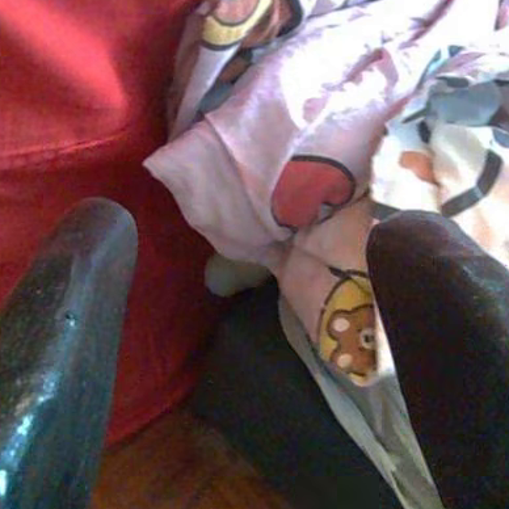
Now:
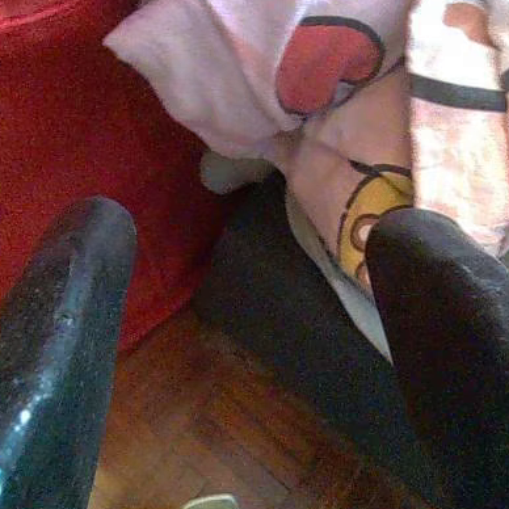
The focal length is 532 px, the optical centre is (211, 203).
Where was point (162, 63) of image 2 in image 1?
[184, 182]
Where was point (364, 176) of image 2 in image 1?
[338, 279]
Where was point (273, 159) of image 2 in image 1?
[268, 264]
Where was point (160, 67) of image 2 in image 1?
[183, 185]
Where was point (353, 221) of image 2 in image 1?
[330, 314]
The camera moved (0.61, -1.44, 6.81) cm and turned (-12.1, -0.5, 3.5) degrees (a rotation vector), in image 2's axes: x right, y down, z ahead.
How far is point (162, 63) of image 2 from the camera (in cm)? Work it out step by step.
Same point in image 1: (184, 182)
Lens distortion: small
With the camera's turn undone = (184, 182) rotated by (12.1, 0.5, -3.5) degrees = (183, 69)
Disparity in x = 183 − 162 = 21 px
Pixels from centre = 183 − 211 = -28 px
Depth = (focal length × move right − pixels from centre × move ahead) ÷ disparity = (532 × 0.61 − (-28) × 6.81) ÷ 21 = (324.52 − (-190.68)) ÷ 21 = 515.2 ÷ 21 = 24.5 cm
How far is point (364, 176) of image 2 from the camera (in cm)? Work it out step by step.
Same point in image 1: (338, 279)
Lens distortion: small
With the camera's turn undone = (338, 279) rotated by (12.1, 0.5, -3.5) degrees = (343, 158)
Disparity in x = 343 − 364 = -21 px
Pixels from centre = 343 − 211 = 132 px
Depth = (focal length × move right − pixels from centre × move ahead) ÷ disparity = (532 × 0.61 − 132 × 6.81) ÷ (-21) = (324.52 − 898.92) ÷ (-21) = -574.4 ÷ (-21) = 27.4 cm
